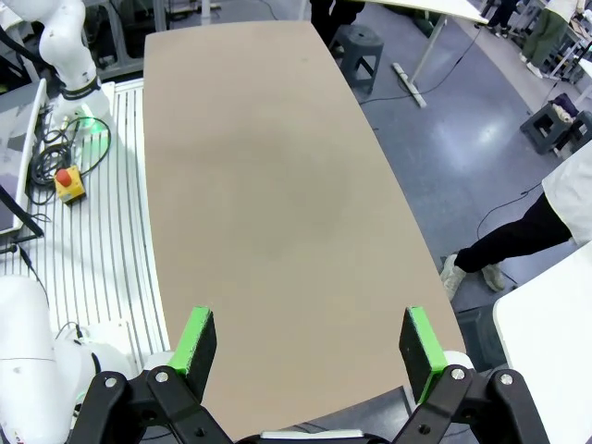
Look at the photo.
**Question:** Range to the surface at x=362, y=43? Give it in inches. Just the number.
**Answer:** 73.7

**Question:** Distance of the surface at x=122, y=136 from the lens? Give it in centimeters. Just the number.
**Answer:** 91.0

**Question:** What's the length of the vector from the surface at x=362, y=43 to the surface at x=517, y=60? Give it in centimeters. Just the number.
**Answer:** 286.0

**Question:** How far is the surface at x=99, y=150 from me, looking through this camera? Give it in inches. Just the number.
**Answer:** 34.5

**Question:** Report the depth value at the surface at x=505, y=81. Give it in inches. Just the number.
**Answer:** 111.8

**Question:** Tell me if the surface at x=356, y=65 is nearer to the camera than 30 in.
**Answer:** No

